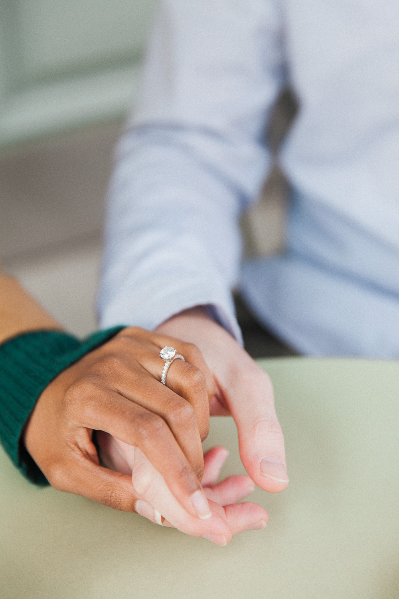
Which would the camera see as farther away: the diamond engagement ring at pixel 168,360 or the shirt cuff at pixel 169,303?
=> The shirt cuff
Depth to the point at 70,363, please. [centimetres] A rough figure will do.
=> ~38 centimeters
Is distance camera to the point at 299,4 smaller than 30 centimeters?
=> No
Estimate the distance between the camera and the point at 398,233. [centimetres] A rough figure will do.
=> ~51 centimeters
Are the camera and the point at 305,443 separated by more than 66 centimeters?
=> No
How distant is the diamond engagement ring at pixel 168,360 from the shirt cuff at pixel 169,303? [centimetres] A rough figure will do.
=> ~8 centimeters
